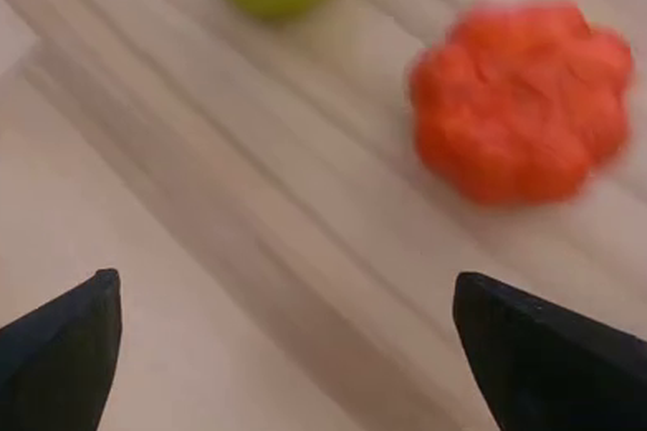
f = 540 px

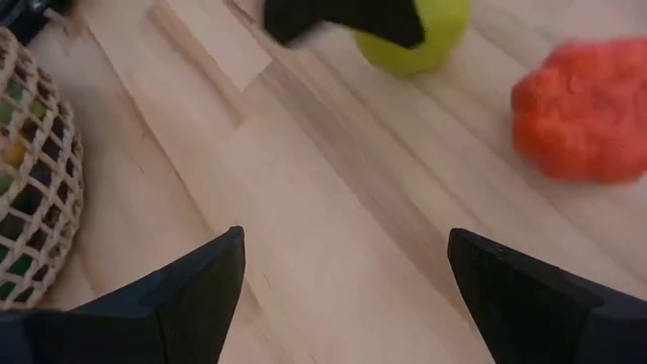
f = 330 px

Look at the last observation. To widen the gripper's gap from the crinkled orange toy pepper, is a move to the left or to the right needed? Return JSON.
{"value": "left"}
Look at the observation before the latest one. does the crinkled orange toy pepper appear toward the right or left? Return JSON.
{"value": "right"}
